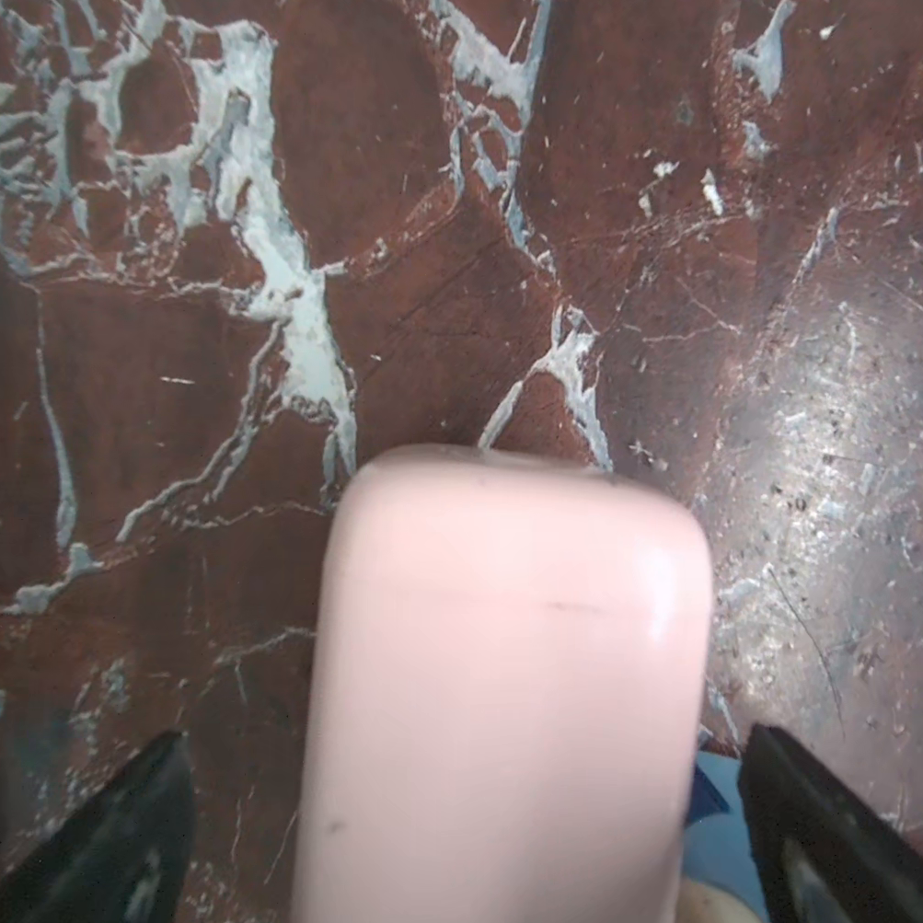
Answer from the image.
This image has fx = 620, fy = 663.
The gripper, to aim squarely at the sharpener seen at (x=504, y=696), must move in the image up.
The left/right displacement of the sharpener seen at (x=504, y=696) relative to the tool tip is 4 mm to the right.
